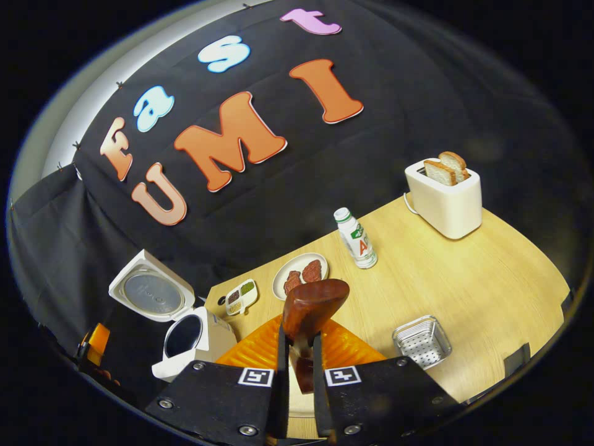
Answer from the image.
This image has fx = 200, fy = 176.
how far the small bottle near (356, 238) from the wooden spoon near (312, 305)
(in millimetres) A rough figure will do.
Close to 393 mm.
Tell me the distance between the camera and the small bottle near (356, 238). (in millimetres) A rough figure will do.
I'd estimate 453 mm.
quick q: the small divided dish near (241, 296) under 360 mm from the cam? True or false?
False
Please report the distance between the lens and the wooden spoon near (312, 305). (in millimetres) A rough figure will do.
Depth: 83 mm.
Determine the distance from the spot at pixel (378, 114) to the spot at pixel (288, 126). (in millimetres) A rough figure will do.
About 327 mm.
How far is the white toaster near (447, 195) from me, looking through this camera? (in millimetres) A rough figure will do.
325 mm.
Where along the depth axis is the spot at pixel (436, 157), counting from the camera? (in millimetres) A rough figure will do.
That's 624 mm.
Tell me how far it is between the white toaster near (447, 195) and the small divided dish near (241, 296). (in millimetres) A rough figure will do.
I get 737 mm.
